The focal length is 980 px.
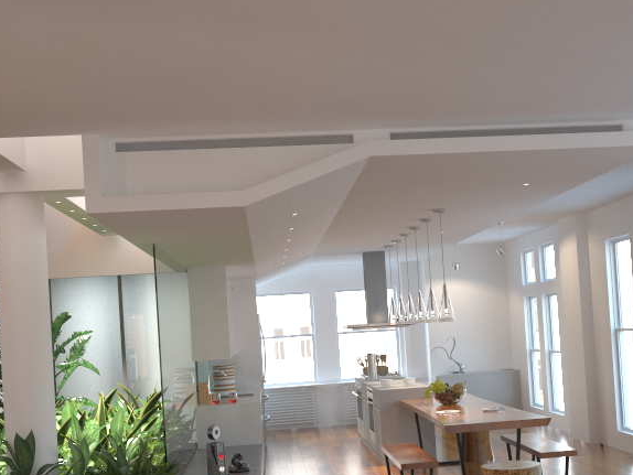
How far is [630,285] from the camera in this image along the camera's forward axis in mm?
10292

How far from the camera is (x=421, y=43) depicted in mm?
4128

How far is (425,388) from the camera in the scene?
34.9ft

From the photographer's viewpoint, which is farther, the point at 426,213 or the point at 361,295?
the point at 361,295

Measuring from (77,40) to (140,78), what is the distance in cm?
62

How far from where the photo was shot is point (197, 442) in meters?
10.2

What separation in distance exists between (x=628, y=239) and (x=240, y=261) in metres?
4.11

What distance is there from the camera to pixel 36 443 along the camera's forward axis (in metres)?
6.58

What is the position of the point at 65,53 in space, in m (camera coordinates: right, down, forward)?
(-1.00, -0.73, 4.07)

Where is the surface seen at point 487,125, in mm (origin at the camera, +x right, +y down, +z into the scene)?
(1035, -678, 5892)

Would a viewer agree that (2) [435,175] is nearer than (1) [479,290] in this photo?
Yes

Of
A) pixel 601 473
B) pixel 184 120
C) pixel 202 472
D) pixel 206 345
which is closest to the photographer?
pixel 184 120

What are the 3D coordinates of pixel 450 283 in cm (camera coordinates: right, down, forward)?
(209, 72, 1513)

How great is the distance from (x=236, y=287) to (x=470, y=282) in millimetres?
4101

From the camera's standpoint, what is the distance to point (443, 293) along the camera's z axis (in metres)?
8.48

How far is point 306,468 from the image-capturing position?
10752mm

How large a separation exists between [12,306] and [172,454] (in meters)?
1.89

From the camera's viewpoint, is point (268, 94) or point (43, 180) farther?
point (43, 180)

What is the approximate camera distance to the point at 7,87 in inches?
180

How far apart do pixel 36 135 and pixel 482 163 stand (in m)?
2.65

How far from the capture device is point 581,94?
519cm

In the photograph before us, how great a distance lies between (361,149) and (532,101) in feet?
3.36

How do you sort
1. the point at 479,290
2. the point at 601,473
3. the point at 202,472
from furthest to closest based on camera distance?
the point at 479,290
the point at 601,473
the point at 202,472
